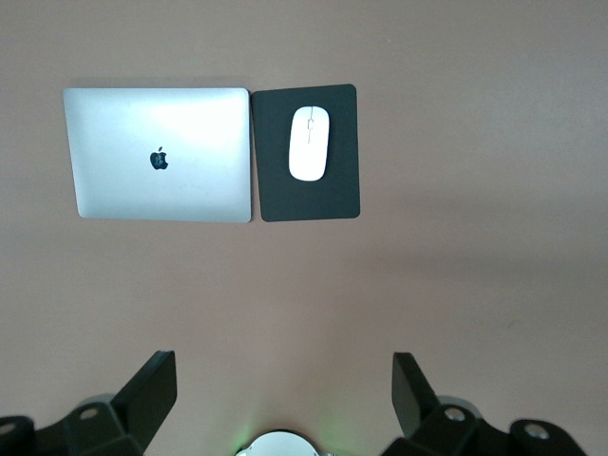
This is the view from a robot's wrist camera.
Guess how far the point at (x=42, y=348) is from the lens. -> It's 70.5 centimetres away.
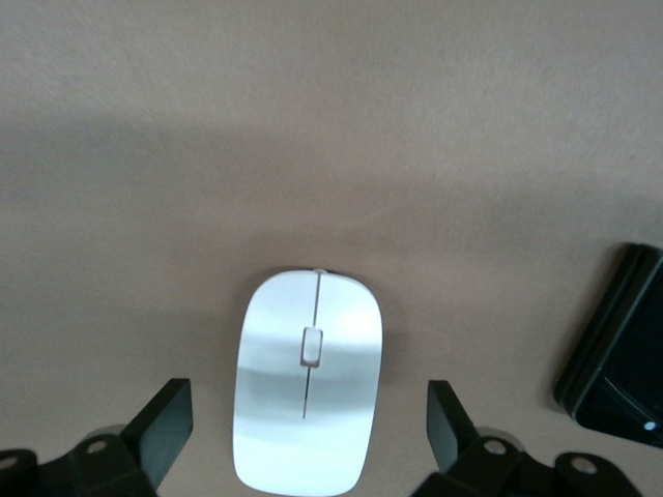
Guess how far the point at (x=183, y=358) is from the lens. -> It's 17.7 centimetres away.
